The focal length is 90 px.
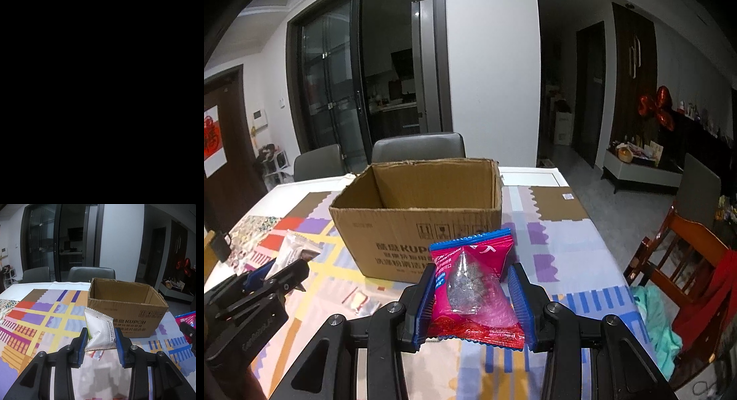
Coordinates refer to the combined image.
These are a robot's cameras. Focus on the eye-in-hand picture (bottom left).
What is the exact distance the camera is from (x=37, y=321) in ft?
1.086

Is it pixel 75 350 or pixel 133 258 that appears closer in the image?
pixel 75 350

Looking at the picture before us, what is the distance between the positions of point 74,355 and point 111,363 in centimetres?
20.8

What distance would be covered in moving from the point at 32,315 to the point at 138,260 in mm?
1425

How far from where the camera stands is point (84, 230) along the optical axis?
1204 mm

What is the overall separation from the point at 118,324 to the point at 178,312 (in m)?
2.287

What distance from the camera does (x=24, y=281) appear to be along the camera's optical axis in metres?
0.732

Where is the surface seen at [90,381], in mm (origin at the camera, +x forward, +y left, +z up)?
(172, 20, -201)

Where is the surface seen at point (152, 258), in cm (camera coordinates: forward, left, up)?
(254.4, -185.3, 152.9)

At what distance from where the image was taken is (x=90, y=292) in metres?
0.251

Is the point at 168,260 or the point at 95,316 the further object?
the point at 168,260

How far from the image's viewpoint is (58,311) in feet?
1.287

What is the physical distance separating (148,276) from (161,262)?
0.895 meters

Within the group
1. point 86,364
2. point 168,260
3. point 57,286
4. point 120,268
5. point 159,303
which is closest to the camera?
point 86,364

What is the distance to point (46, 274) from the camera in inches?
29.82

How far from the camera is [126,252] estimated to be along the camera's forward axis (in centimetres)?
116.0

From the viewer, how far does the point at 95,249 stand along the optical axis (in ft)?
3.868
